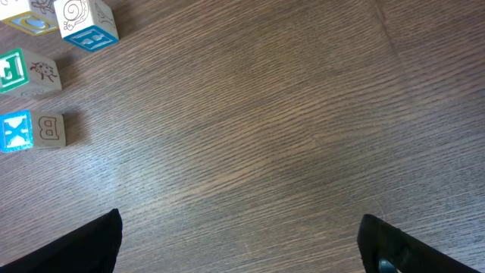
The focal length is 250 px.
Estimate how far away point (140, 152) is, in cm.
20.3
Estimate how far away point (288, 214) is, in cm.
18.3
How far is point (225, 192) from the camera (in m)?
0.19
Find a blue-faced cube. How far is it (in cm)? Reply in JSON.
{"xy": [85, 15], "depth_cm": 18.5}
